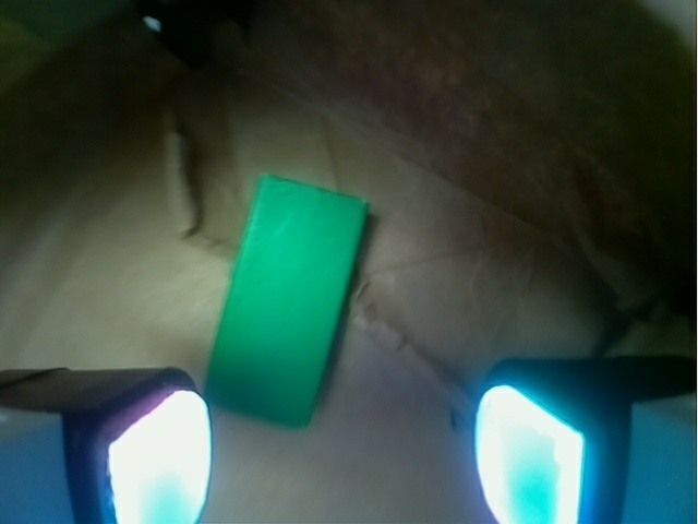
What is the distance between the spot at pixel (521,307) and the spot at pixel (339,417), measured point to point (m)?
Approximately 0.063 m.
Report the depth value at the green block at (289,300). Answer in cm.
Approximately 9.5 cm.
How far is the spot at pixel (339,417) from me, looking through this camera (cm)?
Approximately 10.3 cm.
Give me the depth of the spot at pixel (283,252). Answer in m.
Approximately 0.096 m.
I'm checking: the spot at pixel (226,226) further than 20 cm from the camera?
No.
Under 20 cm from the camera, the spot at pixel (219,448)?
Yes.
